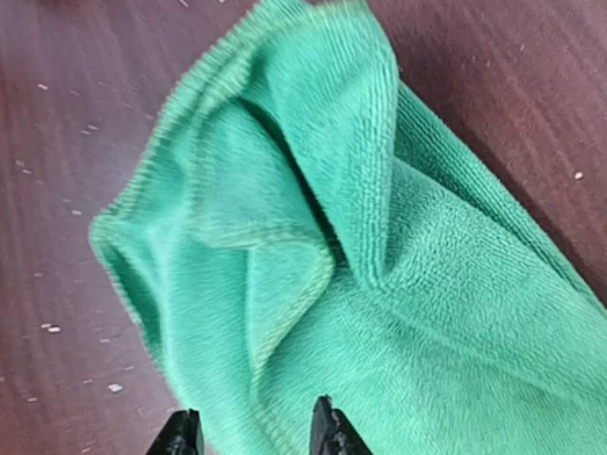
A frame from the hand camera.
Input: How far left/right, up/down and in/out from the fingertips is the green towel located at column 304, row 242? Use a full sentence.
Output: Relative to the jaws and in their own frame, the green towel is 1.4 cm right, 1.8 cm up and 5.3 cm forward.
